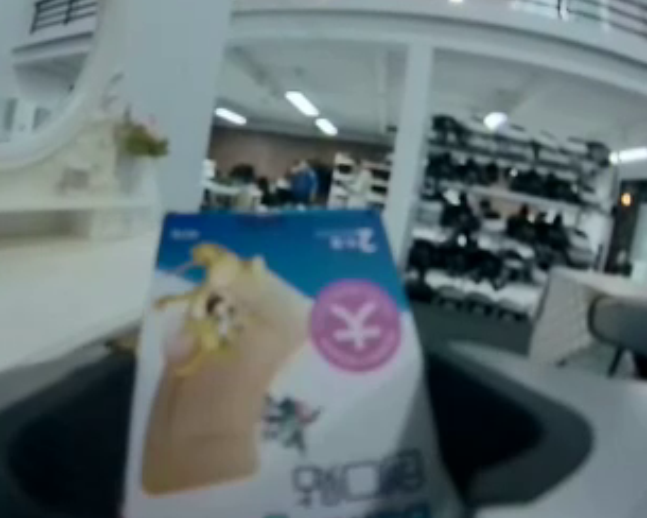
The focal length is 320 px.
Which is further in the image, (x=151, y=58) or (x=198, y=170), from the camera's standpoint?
(x=198, y=170)

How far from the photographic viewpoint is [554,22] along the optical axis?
6.671 feet

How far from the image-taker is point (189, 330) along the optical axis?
8.6 cm

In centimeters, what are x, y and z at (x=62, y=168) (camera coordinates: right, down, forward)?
(-57.0, -17.9, 54.5)

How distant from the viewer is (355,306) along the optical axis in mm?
99

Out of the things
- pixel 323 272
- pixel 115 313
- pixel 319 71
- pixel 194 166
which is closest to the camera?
pixel 323 272

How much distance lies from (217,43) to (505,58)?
2523 millimetres

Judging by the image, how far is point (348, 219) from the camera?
0.108m

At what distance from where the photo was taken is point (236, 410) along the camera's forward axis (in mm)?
81

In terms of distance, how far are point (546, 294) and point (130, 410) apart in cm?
205.6

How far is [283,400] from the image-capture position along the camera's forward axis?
0.273 ft

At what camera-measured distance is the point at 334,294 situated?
99 mm

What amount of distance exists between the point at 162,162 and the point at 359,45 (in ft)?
8.444

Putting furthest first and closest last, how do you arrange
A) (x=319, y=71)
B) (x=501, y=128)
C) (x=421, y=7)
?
(x=319, y=71) > (x=501, y=128) > (x=421, y=7)

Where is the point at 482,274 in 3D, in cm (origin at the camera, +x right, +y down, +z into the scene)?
(147.3, 17.8, 291.9)

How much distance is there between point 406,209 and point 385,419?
9.206 feet

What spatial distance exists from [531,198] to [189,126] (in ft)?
9.910

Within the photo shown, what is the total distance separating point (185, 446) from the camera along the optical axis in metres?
0.075

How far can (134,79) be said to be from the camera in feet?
2.186

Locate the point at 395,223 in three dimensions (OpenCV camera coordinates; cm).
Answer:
(63.7, -29.7, 281.5)

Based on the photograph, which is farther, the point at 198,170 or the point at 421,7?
the point at 421,7

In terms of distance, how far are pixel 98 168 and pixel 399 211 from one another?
8.103ft

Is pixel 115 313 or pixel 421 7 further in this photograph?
pixel 421 7
